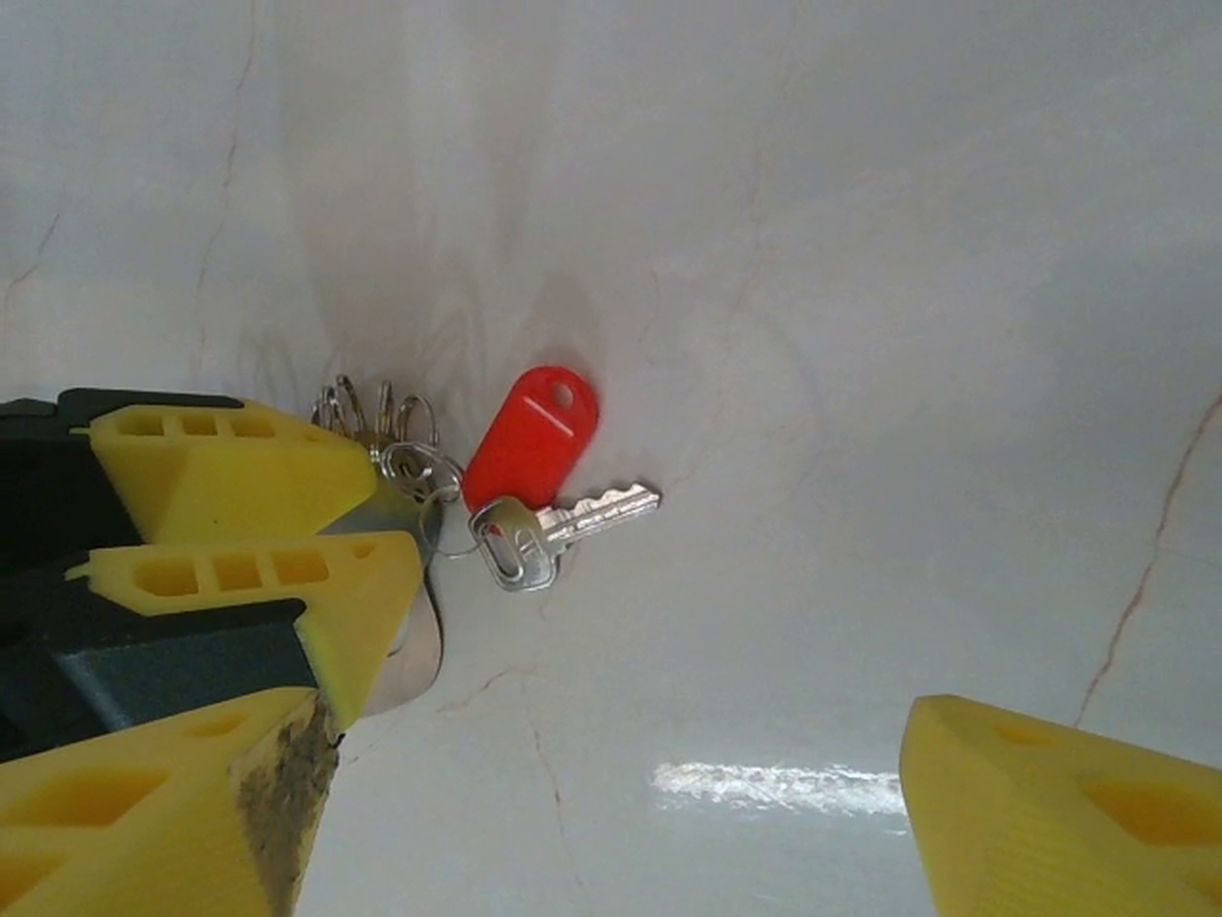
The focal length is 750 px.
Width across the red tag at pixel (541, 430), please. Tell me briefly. 0.022 metres wide.
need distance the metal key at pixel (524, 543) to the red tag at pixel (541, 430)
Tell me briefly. Close to 0.032 metres.
